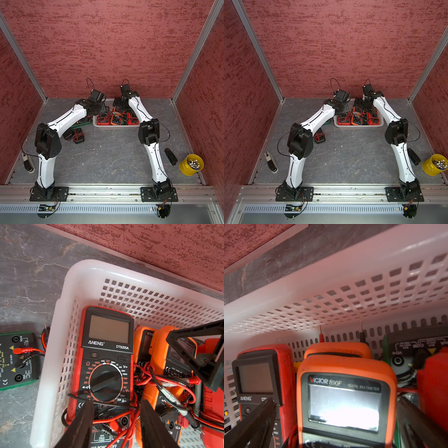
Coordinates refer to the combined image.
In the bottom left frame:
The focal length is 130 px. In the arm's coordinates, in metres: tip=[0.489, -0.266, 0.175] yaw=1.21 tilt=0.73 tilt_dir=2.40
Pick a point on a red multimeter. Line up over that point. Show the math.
Red multimeter: pixel (106, 359)
Spot straight below the gripper: (98, 387)
Error right in the image ≈ 0.013 m
Error up in the image ≈ 0.033 m
Image right, in the arm's axes = (cos(yaw), sin(yaw)) = (cos(1.21), sin(1.21)) = (0.353, 0.936)
Image up, in the arm's axes = (-sin(yaw), cos(yaw)) = (-0.936, 0.353)
Move = error right × image right + error up × image up = 0.013 × (0.353, 0.936) + 0.033 × (-0.936, 0.353) = (-0.026, 0.024) m
Goal = tip + move = (0.489, -0.266) + (-0.026, 0.024) = (0.463, -0.242) m
Length of the move = √((-0.026)² + 0.024²) = 0.035 m
Lined up before the move (within 0.02 m)? 0.035 ≥ 0.02, so no
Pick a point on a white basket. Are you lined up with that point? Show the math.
White basket: pixel (74, 287)
Spot straight below the gripper: (98, 387)
Error right in the image ≈ -0.036 m
Error up in the image ≈ 0.119 m
Image right, in the arm's axes = (cos(yaw), sin(yaw)) = (cos(1.21), sin(1.21)) = (0.353, 0.936)
Image up, in the arm's axes = (-sin(yaw), cos(yaw)) = (-0.936, 0.353)
Move = error right × image right + error up × image up = -0.036 × (0.353, 0.936) + 0.119 × (-0.936, 0.353) = (-0.124, 0.008) m
Goal = tip + move = (0.489, -0.266) + (-0.124, 0.008) = (0.365, -0.258) m
Length of the move = √((-0.124)² + 0.008²) = 0.124 m
Lined up (within 0.02 m)? 0.124 ≥ 0.02, so no
